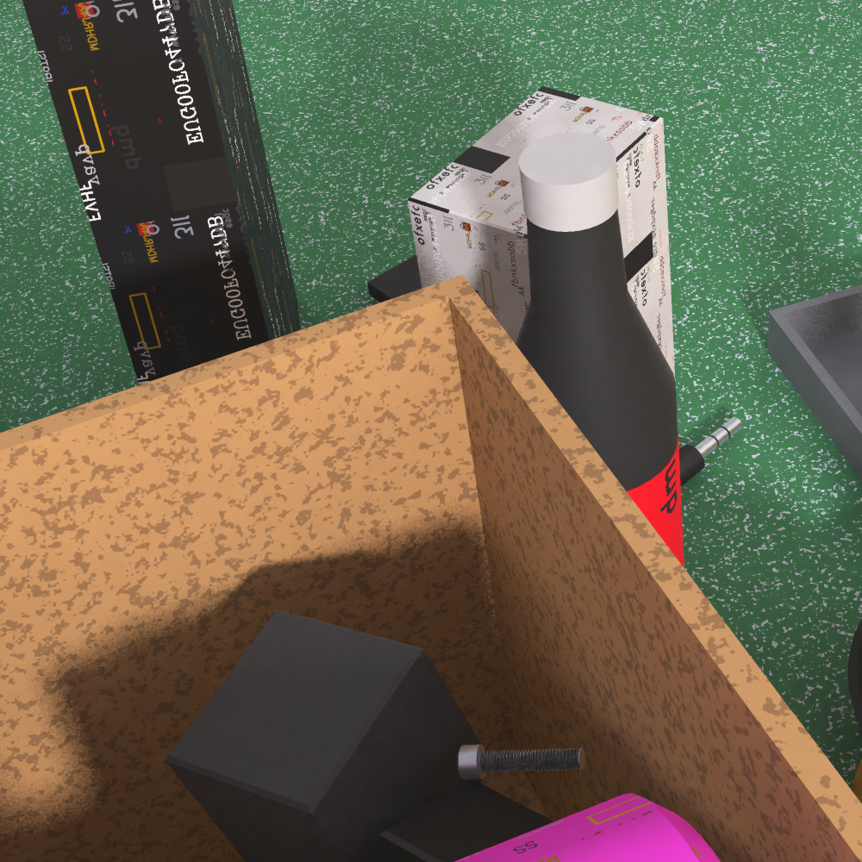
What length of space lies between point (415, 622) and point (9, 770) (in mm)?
140

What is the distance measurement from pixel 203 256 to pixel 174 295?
0.82 inches

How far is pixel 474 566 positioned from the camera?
0.589m

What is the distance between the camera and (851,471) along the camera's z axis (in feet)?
2.484

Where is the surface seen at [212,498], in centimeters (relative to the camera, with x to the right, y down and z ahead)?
(-6.5, 2.0, 52.9)

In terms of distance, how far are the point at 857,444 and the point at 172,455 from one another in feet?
1.130

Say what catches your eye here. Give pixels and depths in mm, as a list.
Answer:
- cube (321, 743): 465 mm

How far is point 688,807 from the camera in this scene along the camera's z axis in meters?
0.462

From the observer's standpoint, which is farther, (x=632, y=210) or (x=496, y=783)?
(x=632, y=210)

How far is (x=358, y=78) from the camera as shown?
106.5 cm

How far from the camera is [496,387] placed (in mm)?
502

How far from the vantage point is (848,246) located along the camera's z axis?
878 mm

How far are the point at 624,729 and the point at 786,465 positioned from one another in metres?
0.295

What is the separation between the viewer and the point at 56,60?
59.7cm

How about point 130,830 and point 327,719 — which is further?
point 130,830

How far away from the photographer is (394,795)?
1.563 feet

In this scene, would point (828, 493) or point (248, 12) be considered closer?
point (828, 493)

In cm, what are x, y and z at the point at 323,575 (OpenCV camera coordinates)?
(-3.4, 4.6, 56.5)
